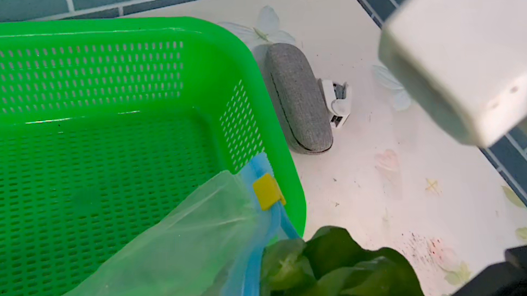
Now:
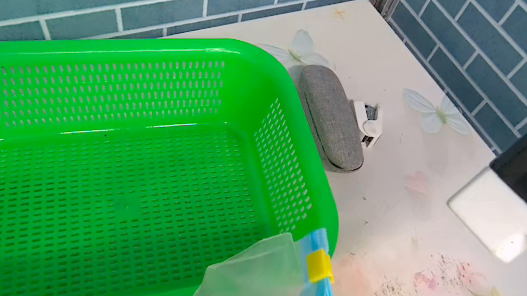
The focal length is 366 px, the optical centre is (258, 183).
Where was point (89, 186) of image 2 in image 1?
[44, 180]
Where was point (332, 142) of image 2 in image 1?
[300, 124]
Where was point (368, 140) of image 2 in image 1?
[337, 120]
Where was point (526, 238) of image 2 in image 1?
moved
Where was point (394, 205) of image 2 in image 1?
[365, 184]
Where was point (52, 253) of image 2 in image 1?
[6, 255]
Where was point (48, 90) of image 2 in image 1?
out of view
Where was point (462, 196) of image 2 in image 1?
moved
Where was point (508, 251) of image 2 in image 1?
moved
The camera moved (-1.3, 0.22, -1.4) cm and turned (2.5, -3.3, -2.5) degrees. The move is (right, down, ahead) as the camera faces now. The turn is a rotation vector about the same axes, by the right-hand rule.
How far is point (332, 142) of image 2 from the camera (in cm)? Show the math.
Same point in image 1: (300, 124)
Lens distortion: small
Without the rotation = (300, 124) rotated by (-2.5, 3.3, 2.5) degrees = (323, 142)
Shift in x = 323 - 332 = -9 px, too small to triangulate
Depth ~ 44.1 cm
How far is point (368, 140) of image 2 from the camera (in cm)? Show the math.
Same point in image 1: (337, 120)
Lens distortion: small
Without the rotation = (337, 120) rotated by (-2.5, 3.3, 2.5) degrees = (361, 140)
Shift in x = 361 - 368 = -7 px, too small to triangulate
Depth ~ 49.0 cm
